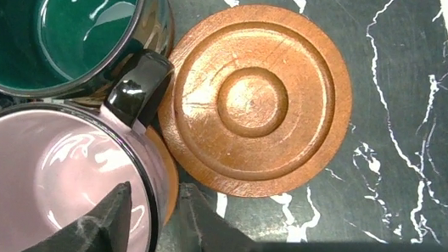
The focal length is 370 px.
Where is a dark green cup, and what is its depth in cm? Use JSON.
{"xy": [46, 8], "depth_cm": 20.9}
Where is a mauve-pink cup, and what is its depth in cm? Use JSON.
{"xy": [46, 156], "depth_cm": 16.9}
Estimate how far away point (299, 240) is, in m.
0.22
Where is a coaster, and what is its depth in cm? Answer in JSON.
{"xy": [255, 109], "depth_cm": 21.4}
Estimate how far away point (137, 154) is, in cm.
13.4
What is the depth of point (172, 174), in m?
0.22
